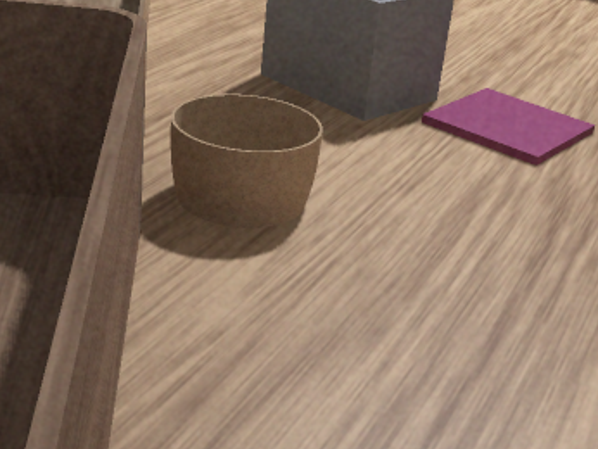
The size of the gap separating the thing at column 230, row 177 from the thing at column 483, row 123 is 10.3 cm.
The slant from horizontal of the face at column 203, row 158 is 89 degrees.
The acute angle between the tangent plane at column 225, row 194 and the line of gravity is 7 degrees.
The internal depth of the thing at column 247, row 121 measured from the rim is 2.9 cm.
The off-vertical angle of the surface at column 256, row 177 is 3 degrees.
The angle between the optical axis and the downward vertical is 63 degrees.
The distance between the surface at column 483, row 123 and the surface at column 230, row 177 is 17.1 cm.
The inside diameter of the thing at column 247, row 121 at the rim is 5.4 cm.
